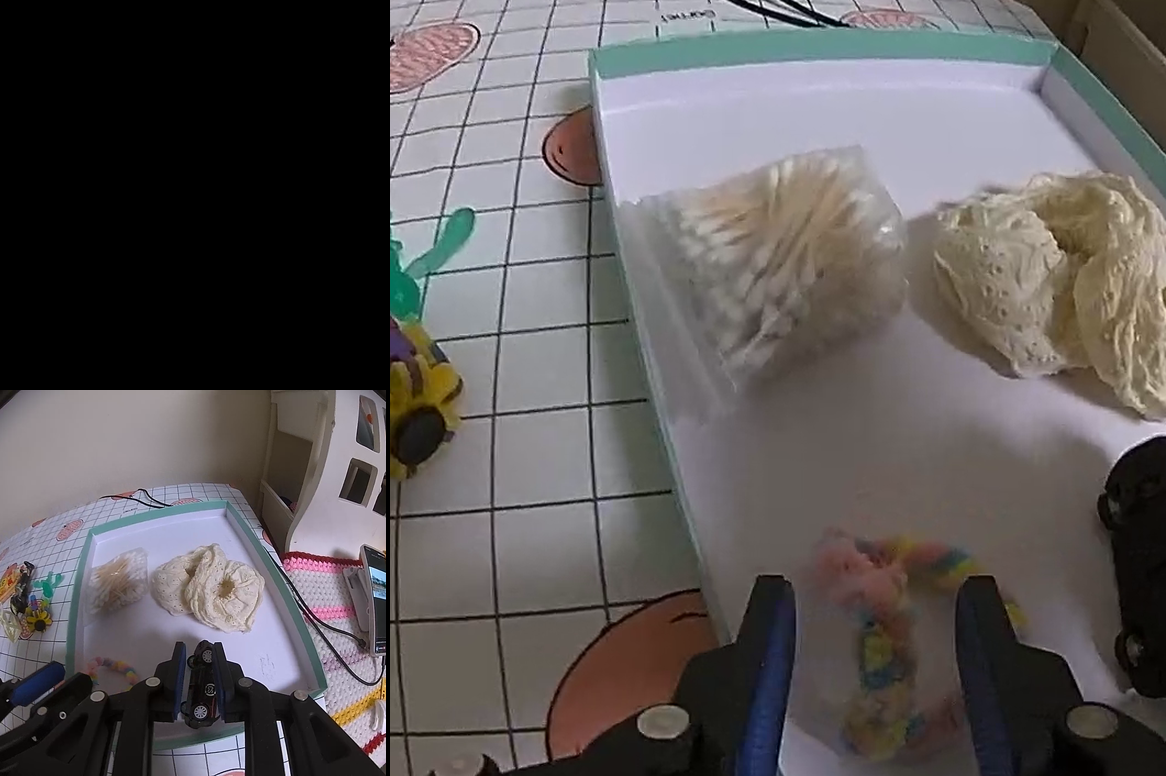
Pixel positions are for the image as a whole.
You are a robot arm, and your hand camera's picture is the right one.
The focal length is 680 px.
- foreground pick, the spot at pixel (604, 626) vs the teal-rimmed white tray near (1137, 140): the spot at pixel (604, 626)
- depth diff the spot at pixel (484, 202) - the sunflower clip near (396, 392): 0.08 m
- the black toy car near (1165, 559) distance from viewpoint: 0.15 m
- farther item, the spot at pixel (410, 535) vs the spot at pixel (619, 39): the spot at pixel (619, 39)
